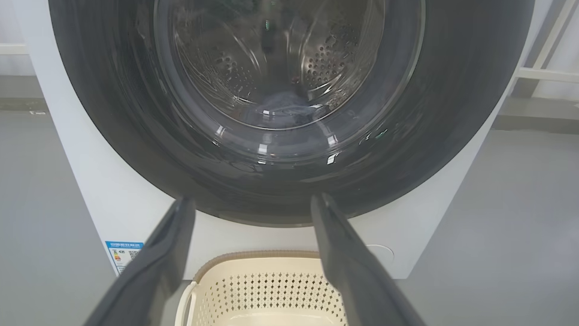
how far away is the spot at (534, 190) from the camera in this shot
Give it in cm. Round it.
99

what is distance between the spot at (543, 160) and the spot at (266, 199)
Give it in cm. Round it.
126

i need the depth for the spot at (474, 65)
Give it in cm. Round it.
33

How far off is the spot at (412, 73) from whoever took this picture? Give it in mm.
352

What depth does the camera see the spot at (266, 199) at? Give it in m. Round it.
0.41

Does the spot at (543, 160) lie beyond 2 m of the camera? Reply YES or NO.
NO

